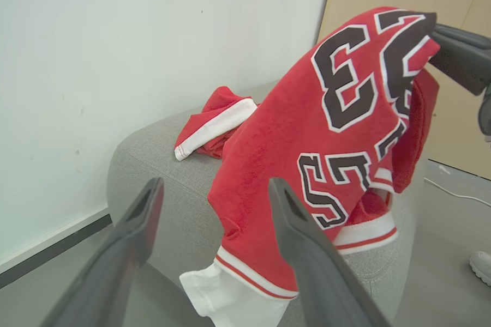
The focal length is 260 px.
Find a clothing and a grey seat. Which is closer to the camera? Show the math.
Clothing: at (333, 134), depth ≈ 19.5 cm
Grey seat: at (190, 231), depth ≈ 42.5 cm
Compare the depths: 19.5 < 42.5
Closer: clothing
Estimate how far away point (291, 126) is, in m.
0.217
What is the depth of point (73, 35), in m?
0.500
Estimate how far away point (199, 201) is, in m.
0.419
